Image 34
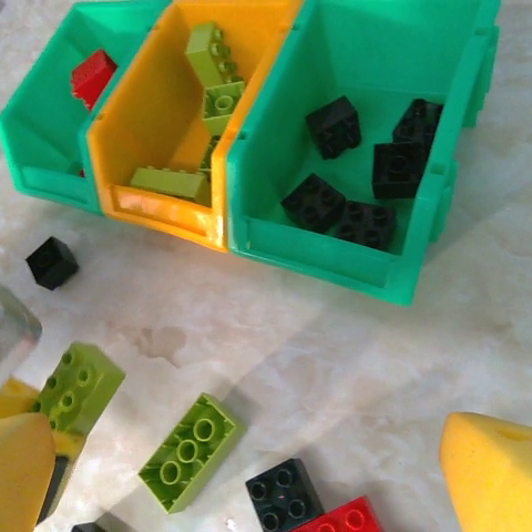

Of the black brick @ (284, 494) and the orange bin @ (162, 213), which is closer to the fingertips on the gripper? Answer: The black brick
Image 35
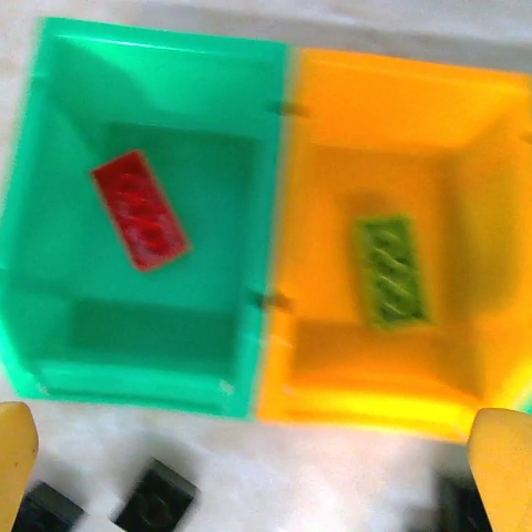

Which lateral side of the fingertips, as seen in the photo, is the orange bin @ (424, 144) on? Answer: Right
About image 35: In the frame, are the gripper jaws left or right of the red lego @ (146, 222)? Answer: Right
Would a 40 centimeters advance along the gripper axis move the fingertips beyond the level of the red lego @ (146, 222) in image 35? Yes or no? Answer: Yes
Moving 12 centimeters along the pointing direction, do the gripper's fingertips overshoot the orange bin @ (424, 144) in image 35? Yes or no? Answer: No
